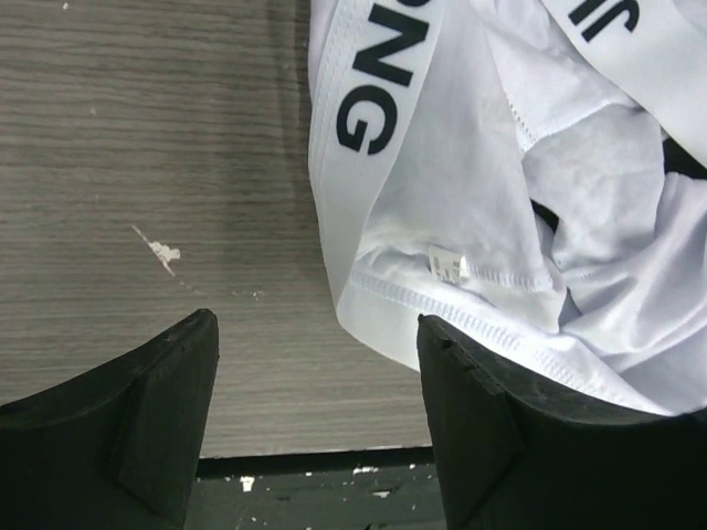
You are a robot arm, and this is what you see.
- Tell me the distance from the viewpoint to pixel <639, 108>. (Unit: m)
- The depth is 0.176 meters.
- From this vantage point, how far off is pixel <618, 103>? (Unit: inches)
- Looks like 6.7 inches.
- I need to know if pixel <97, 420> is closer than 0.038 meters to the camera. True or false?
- False
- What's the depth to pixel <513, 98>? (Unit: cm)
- Its depth is about 15.5 centimeters.
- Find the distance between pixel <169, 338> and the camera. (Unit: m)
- It's about 0.119 meters away.
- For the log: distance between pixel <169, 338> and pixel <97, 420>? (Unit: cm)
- I get 5.1 centimeters.
